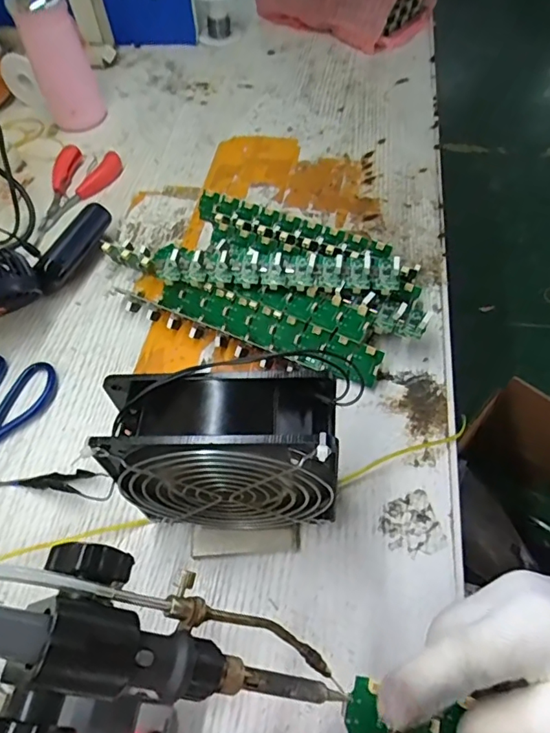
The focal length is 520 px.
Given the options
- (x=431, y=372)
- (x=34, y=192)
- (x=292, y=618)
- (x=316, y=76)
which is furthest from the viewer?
(x=316, y=76)

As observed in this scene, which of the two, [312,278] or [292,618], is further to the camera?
[312,278]

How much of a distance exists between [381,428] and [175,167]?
36.9 cm

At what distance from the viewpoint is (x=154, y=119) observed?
1.991ft

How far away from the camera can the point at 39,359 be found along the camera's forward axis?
427 millimetres

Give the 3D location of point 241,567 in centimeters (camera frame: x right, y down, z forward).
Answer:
(-2.1, 12.6, 32.9)

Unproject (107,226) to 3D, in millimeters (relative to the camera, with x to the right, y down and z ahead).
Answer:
(-160, -134, 487)

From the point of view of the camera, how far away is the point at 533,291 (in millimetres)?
1502

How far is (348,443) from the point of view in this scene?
36.8cm

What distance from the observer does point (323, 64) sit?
2.113 feet

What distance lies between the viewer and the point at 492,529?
820 millimetres

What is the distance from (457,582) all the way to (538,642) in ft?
0.28

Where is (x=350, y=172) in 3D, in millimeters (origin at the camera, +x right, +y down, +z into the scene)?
(79, -202, 530)

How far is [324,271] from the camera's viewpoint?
401 mm

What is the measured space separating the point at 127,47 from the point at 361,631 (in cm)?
76.3

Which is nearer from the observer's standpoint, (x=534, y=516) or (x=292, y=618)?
(x=292, y=618)

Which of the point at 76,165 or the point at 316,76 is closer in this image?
the point at 76,165

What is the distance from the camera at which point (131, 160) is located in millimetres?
567

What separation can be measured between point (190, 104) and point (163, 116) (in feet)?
0.13

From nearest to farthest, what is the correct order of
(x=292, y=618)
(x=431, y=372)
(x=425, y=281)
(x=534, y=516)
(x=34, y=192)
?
(x=292, y=618), (x=431, y=372), (x=425, y=281), (x=34, y=192), (x=534, y=516)

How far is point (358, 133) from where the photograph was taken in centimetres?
56.4

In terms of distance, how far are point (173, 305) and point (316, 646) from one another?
0.906 feet

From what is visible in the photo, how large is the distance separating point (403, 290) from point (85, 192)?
0.35 metres
